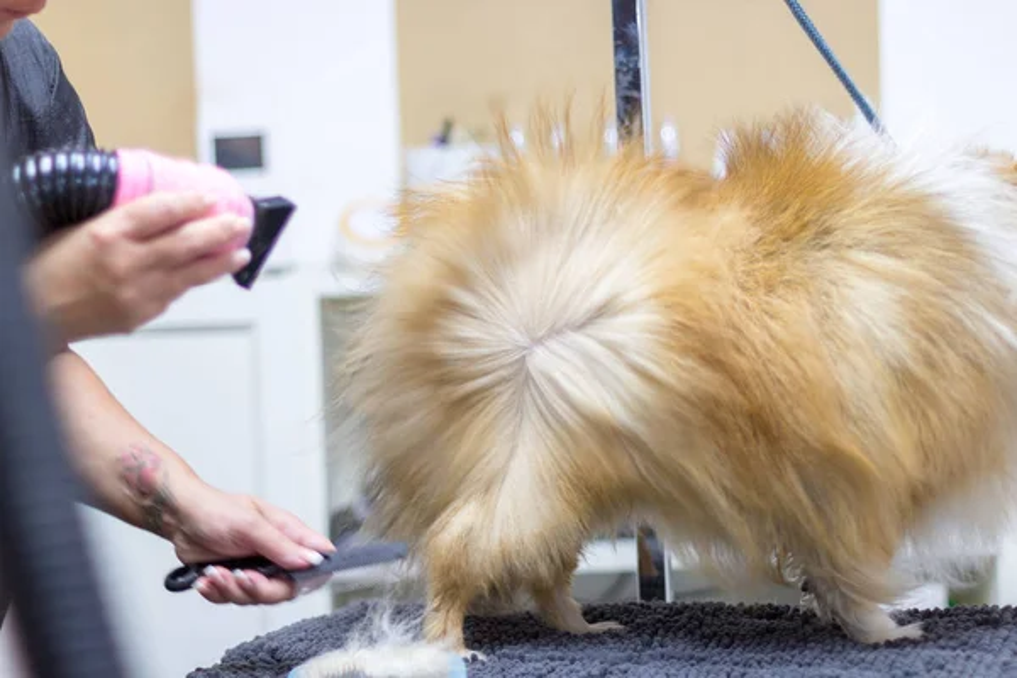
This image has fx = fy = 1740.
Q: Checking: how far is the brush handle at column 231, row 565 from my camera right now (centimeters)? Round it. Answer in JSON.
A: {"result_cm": 149}
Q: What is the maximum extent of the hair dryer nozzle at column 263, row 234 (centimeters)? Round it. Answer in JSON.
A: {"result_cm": 6}
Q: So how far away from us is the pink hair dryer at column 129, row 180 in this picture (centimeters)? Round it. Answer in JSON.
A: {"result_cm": 107}
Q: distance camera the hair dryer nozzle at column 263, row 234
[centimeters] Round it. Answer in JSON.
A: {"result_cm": 113}
